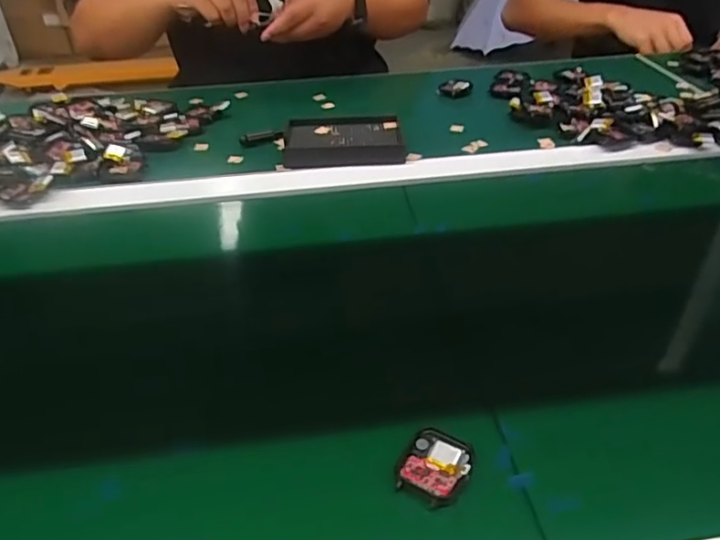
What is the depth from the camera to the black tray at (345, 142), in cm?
67.6
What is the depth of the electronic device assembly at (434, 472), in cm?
34.1
